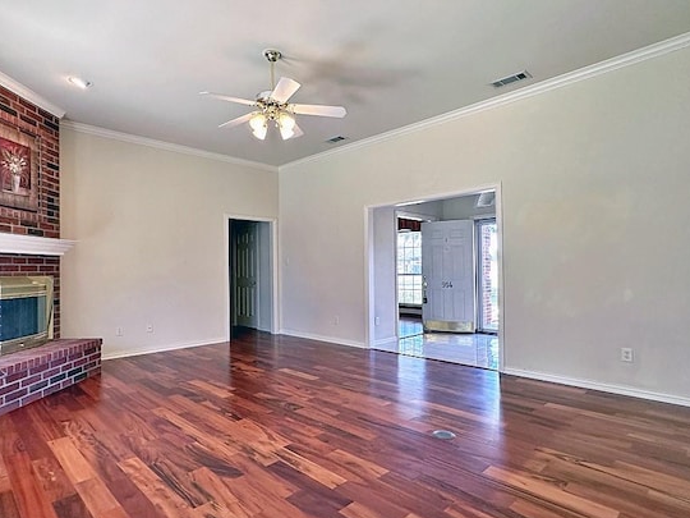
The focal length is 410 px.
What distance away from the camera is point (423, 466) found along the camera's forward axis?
8.02 feet

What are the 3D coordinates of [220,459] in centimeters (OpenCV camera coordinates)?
(-78, 125, 248)

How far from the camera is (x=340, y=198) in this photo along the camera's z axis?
250 inches

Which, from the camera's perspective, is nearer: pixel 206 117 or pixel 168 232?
pixel 206 117

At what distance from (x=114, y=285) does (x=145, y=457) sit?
11.3 feet

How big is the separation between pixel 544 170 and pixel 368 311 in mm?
2905

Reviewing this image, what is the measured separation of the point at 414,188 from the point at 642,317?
9.15ft

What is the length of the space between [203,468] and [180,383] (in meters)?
1.97

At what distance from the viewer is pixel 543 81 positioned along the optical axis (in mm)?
4209

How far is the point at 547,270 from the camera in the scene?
4.31 metres

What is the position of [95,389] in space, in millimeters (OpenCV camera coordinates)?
(-2472, 1290, 3881)

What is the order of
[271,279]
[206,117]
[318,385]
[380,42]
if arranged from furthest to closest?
[271,279] → [206,117] → [318,385] → [380,42]

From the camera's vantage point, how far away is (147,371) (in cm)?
457

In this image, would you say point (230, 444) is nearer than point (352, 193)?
Yes

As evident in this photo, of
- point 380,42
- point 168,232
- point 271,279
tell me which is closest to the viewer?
point 380,42

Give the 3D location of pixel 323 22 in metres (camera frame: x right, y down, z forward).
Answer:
(-0.16, -1.75, 3.06)

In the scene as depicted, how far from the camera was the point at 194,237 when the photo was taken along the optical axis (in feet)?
20.2

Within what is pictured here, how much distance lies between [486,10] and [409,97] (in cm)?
152

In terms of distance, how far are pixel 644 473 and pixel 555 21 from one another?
3.08 metres

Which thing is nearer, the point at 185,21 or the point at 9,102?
the point at 185,21

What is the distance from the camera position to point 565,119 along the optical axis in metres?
4.19

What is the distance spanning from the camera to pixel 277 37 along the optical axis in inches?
128

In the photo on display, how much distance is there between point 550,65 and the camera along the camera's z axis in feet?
12.8
